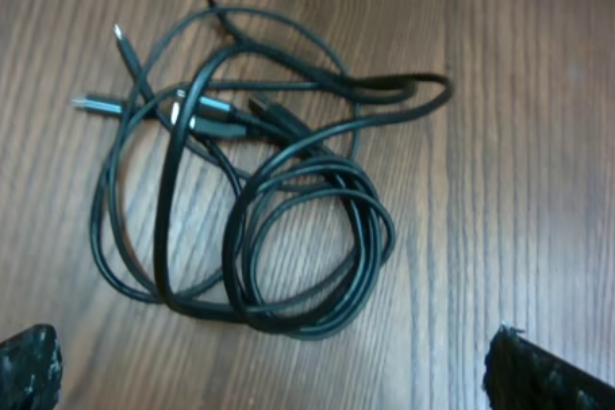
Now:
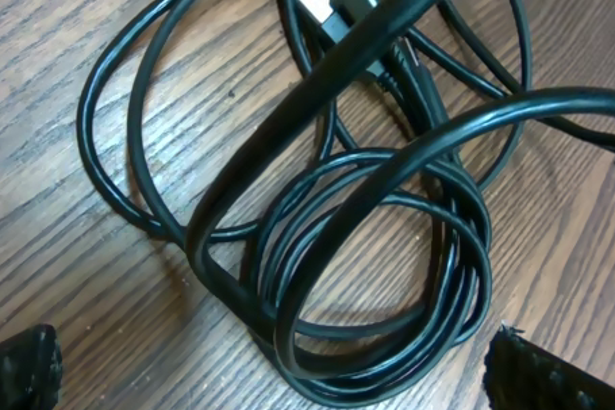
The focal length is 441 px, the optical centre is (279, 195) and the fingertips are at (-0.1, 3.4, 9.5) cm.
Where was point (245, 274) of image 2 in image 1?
[230, 297]
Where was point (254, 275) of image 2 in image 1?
[235, 293]
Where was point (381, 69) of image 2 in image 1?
[244, 128]
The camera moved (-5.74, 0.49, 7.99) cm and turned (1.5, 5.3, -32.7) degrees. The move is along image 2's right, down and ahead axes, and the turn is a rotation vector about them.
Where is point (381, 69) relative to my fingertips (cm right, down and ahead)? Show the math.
Match in image 1: (244, 128)
Lens distortion: small
Without the rotation = (244, 128) rotated by (-1.5, -5.3, 32.7) degrees = (244, 119)
Shift in x = 244 - 381 = -137 px
Pixels from centre = 244 - 279 = -35 px
Depth = (focal length * move right - pixels from centre * move ahead) / shift = (441 * (-5.74) - (-35) * 7.99) / (-137) = (-2531.34 - (-279.65)) / (-137) = -2251.69 / (-137) = 16.4 cm
Right of the camera = (x - centre x) * depth / focal length = (381 - 279) * 16.4 / 441 = 3.8 cm
Down from the camera = (y - centre y) * depth / focal length = (69 - 195) * 16.4 / 441 = -4.7 cm
From the fingertips = (right, down, depth) - fingertips = (3.8, -4.7, 16.4) - (-0.1, 3.4, 9.5) = (3.9, -8.1, 6.9) cm
Between the fingers? no
